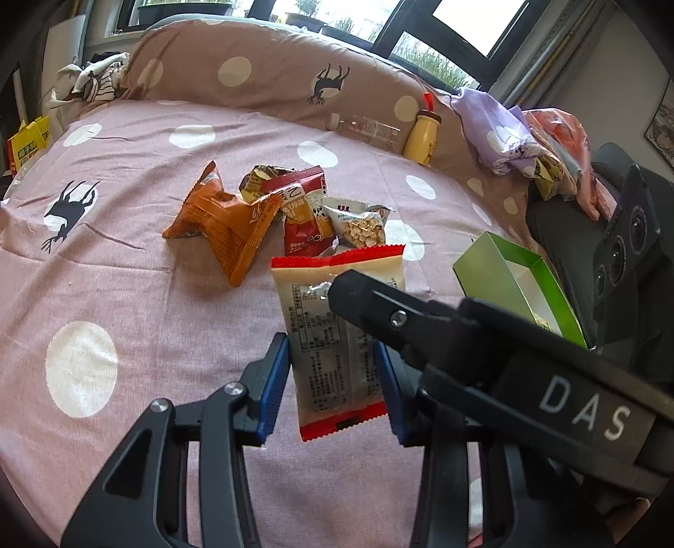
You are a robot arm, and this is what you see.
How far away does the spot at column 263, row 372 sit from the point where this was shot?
8.7 centimetres

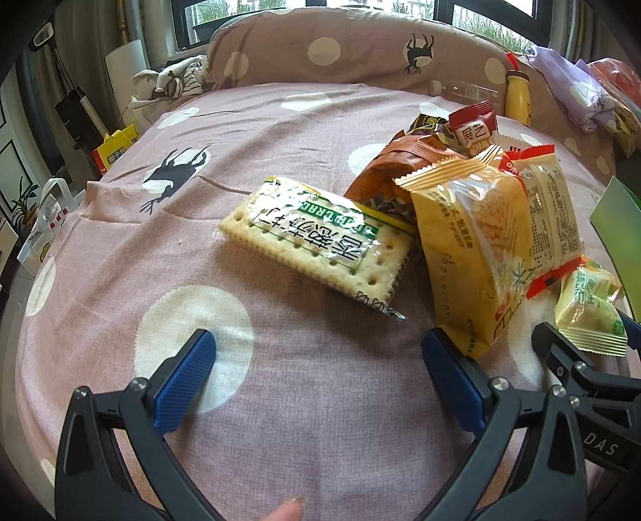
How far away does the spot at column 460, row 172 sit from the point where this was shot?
8.2 centimetres

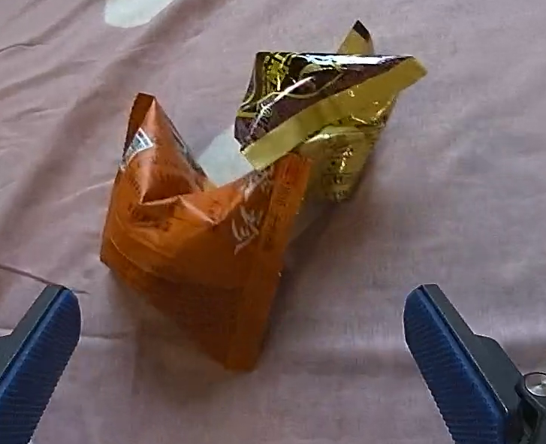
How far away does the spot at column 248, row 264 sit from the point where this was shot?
15.1 centimetres

